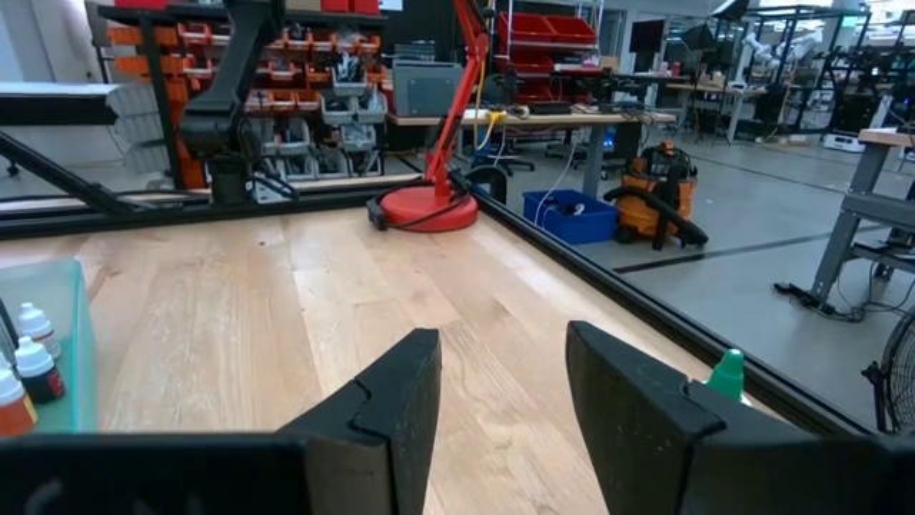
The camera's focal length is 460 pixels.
After a pan to centre the green cap at (722, 374) that stops halfway, on which side of centre does the green cap at (722, 374) remain, left or right?
=> right
Leaving out the nearer of the white cap at (33, 358) and the green cap at (722, 374) to the camera, is the green cap at (722, 374) the one left?
=> no
To pan the camera from the green cap at (722, 374) toward the white cap at (33, 358), which way should it not turn, left or right?
=> right
For the white cap at (33, 358) to be deleted by the crop, which half of the frame should be trimmed off, left or right?
=> left
